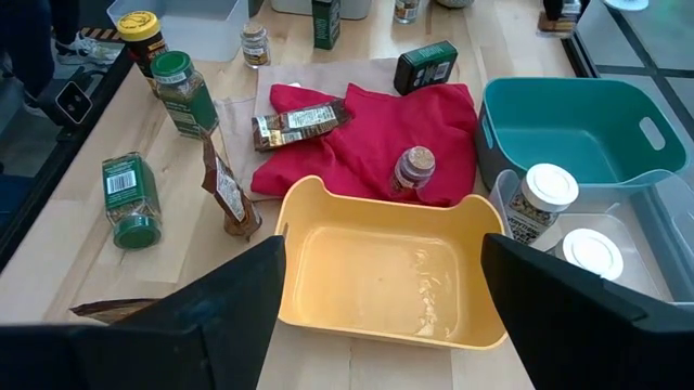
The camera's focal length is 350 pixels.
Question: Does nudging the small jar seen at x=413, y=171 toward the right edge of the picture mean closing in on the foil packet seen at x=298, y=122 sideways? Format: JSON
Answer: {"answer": "no"}

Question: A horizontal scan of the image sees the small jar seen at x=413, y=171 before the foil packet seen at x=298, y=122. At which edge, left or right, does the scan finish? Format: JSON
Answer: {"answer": "left"}

